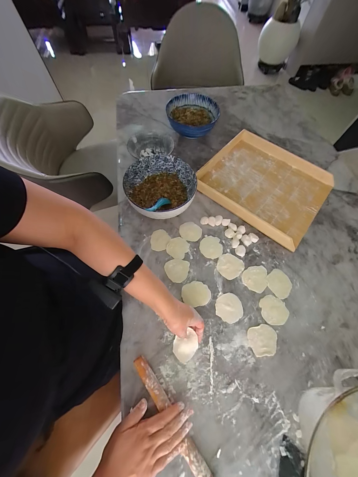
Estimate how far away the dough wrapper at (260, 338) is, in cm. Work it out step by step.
Opposite edges: (262, 324), (262, 357)
True size ≈ 8.2 cm
Size in pixels = 357 − 324 = 33 px
Focal length ≈ 180 px
Distance = focal length × true size / size in pixels = 180 × 8.2 / 33 = 44.7 cm
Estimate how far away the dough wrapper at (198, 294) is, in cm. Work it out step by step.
Opposite edges: (181, 294), (211, 294)
True size ≈ 8.2 cm
Size in pixels = 211 − 181 = 30 px
Distance = focal length × true size / size in pixels = 180 × 8.2 / 30 = 49.2 cm
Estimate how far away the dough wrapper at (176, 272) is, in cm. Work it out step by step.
Opposite edges: (164, 269), (189, 269)
True size ≈ 7.2 cm
Size in pixels = 189 − 164 = 25 px
Distance = focal length × true size / size in pixels = 180 × 7.2 / 25 = 51.8 cm
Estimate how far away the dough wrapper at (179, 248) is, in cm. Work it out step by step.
Opposite edges: (183, 239), (172, 257)
True size ≈ 6.5 cm
Size in pixels = √((183 − 172)² + (257 − 239)²) = 21 px
Distance = focal length × true size / size in pixels = 180 × 6.5 / 21 = 55.7 cm
